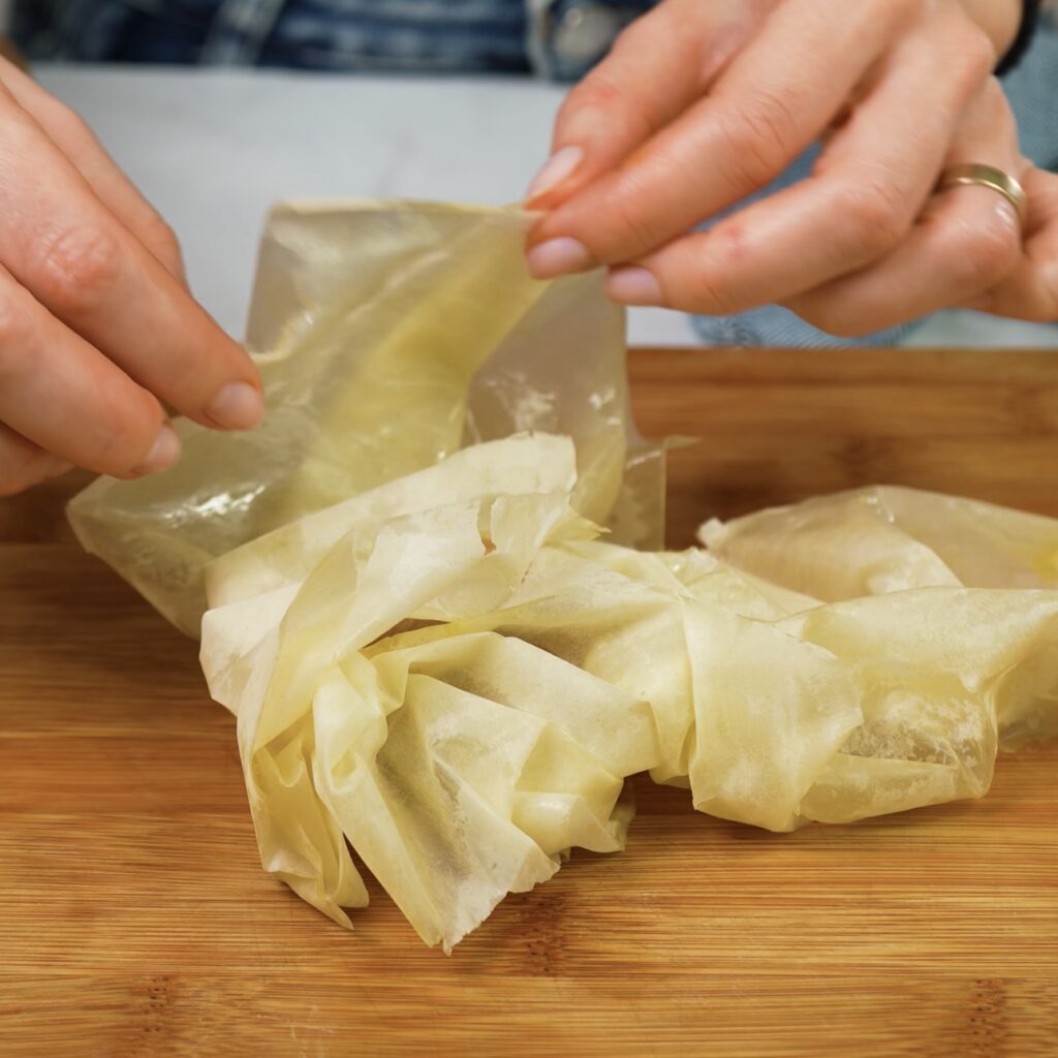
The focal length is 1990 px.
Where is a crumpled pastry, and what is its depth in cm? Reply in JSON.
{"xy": [427, 712], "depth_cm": 38.2}
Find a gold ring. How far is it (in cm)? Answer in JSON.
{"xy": [987, 181], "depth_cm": 44.5}
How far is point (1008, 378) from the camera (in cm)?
52.7
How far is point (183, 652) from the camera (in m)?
0.437
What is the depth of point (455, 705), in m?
0.383
